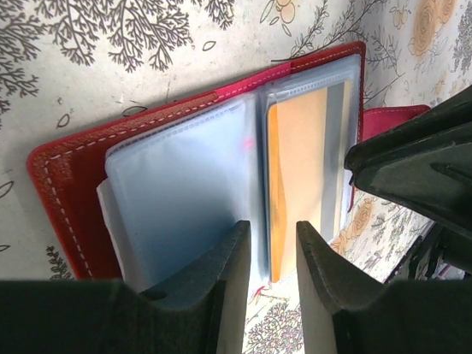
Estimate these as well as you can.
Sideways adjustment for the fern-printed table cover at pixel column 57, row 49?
2 inches to the left
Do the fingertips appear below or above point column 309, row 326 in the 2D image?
above
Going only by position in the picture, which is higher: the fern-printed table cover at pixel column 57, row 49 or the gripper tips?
the fern-printed table cover at pixel column 57, row 49
